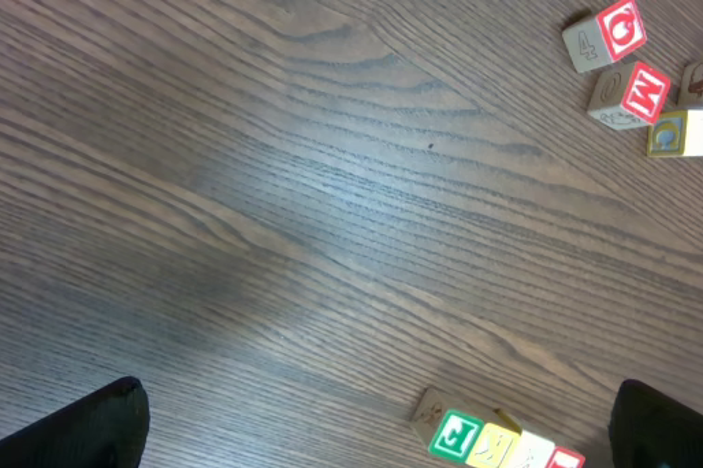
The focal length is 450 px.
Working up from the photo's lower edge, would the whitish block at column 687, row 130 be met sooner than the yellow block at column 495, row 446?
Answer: no
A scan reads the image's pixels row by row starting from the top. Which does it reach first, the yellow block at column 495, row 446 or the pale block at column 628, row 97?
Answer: the pale block
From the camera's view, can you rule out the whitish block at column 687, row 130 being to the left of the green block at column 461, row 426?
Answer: yes
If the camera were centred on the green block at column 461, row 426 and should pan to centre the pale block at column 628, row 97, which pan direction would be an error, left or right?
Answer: left
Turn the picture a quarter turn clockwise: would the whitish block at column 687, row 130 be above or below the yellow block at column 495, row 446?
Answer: below
